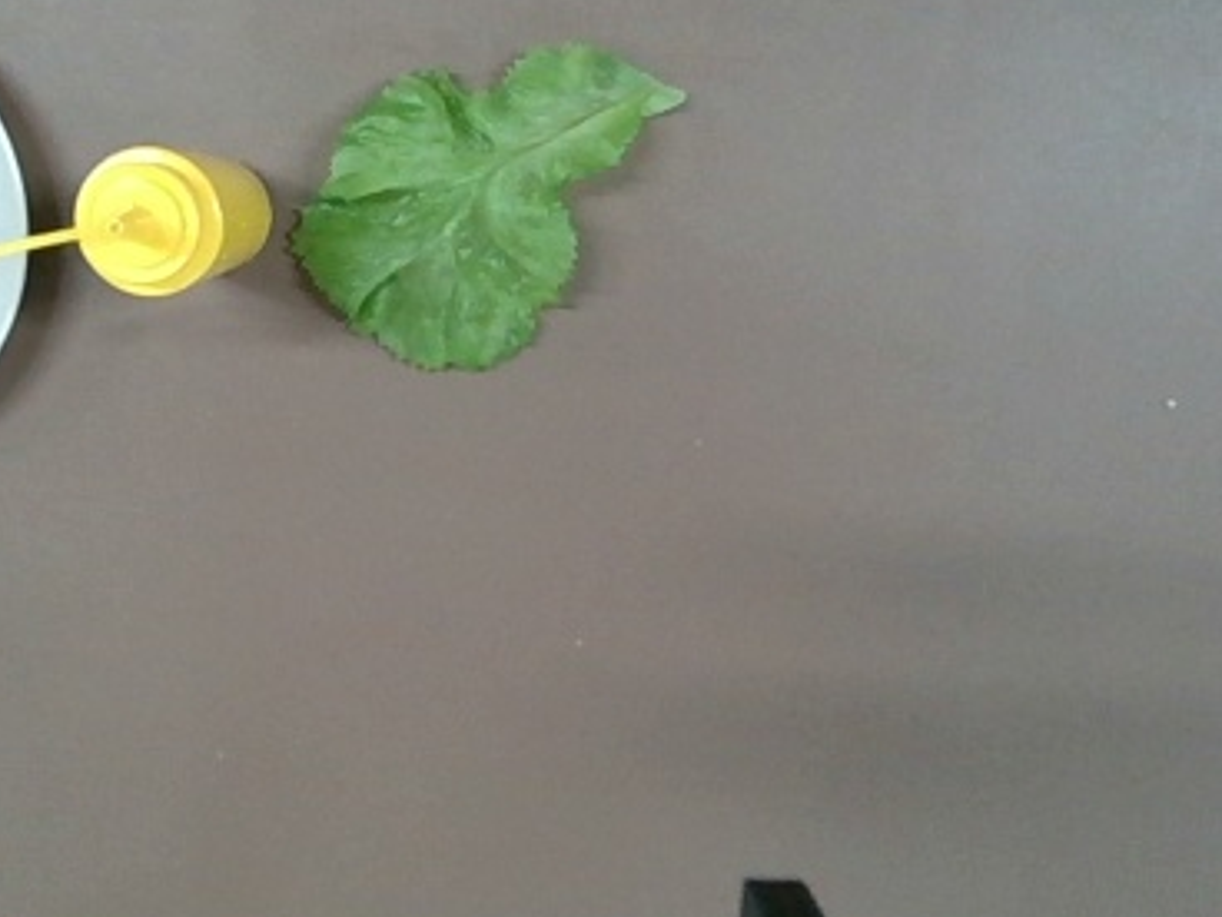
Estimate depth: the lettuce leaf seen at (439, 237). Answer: That's 53.9 centimeters.
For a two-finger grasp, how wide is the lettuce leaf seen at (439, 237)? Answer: 10.5 centimeters
